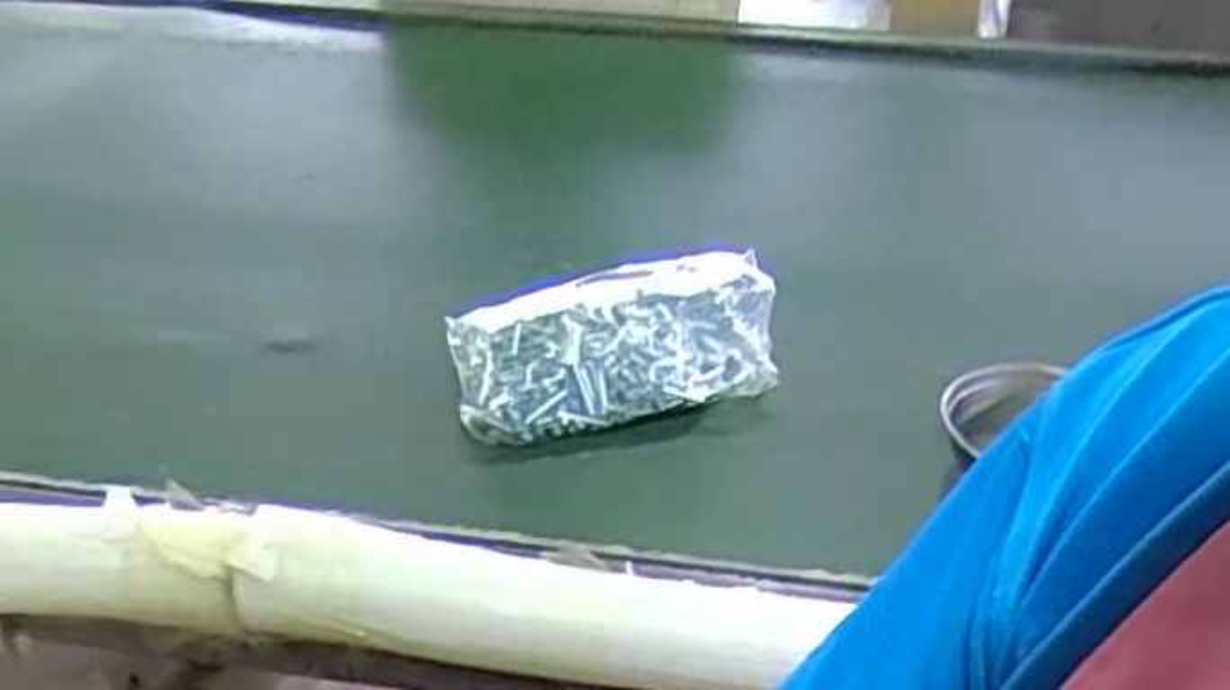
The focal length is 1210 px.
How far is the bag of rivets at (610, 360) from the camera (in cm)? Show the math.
Opposite edges: (456, 375), (773, 304)
Actual size ≈ 26.4 cm
Size in pixels = √((773 − 456)² + (375 − 304)²) = 325 px
Depth = focal length × actual size / size in pixels = 1210 × 26.4 / 325 = 98.3 cm
